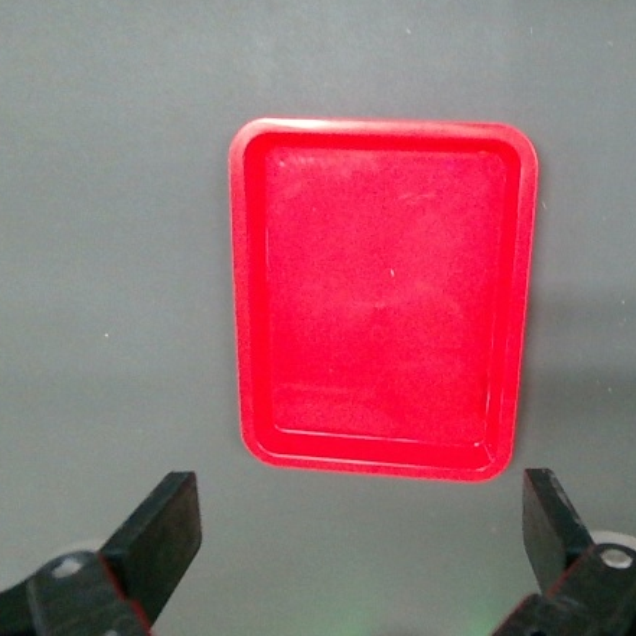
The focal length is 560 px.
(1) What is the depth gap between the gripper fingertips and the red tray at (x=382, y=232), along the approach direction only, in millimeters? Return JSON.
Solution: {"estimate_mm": 362}
